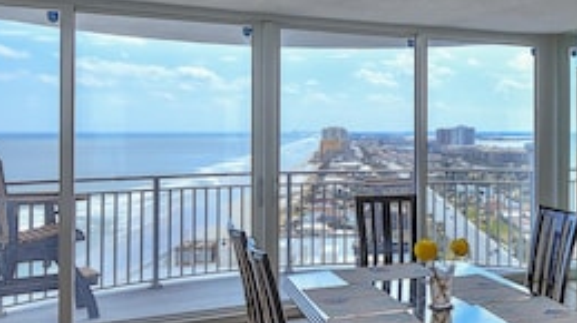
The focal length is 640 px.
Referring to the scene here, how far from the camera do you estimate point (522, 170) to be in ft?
20.0

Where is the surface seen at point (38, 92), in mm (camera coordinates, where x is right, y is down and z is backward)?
(-1702, -507, -5073)

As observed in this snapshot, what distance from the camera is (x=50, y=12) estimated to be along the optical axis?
16.4ft

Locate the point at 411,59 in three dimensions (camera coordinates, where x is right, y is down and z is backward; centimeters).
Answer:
(113, -93, -573)

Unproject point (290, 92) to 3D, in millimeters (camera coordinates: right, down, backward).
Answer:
(52, -583, -5495)

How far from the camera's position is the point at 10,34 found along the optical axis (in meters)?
5.02

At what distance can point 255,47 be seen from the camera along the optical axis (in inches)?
212

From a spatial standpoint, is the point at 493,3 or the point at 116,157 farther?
the point at 116,157

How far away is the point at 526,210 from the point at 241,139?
2899 mm

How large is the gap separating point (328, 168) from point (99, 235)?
1913mm

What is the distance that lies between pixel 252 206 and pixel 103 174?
3.76 ft

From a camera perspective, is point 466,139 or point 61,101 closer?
point 61,101

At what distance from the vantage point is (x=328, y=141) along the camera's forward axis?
5.75 meters

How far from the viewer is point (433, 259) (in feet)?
9.06

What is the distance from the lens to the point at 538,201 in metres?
6.00

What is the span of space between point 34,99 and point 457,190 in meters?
3.66

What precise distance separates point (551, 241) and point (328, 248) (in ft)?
10.3

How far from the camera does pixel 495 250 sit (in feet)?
21.2

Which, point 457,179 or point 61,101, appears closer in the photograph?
point 61,101

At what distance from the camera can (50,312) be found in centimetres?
516

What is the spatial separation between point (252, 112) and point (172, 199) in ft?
3.54
